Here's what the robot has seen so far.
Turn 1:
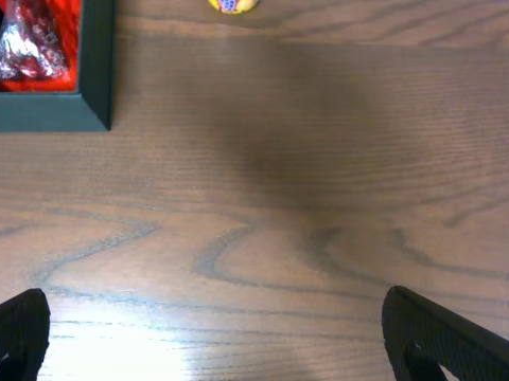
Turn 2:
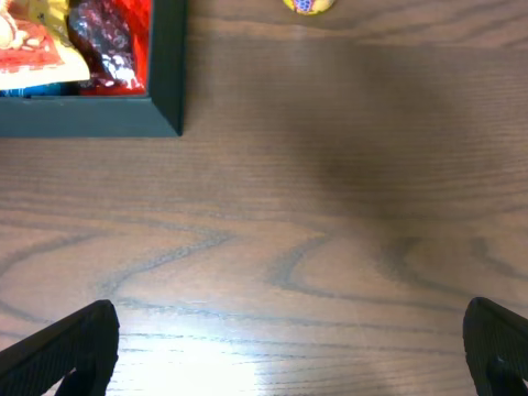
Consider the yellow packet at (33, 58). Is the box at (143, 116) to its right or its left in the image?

Right.

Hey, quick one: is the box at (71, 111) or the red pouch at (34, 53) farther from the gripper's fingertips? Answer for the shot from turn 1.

The red pouch.

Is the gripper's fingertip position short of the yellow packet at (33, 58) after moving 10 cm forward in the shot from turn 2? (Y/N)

Y.

